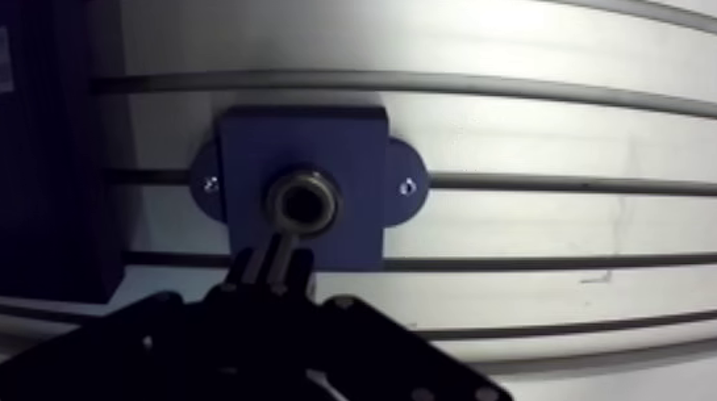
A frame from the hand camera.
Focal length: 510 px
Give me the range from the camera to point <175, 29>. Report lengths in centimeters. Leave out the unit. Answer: 22.0
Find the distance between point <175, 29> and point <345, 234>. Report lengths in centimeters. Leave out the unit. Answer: 12.8
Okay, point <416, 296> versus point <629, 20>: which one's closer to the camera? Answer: point <629, 20>
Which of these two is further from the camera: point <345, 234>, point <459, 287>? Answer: point <459, 287>
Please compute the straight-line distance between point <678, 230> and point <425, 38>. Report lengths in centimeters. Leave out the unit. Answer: 19.8
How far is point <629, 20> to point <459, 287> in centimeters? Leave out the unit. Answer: 17.4
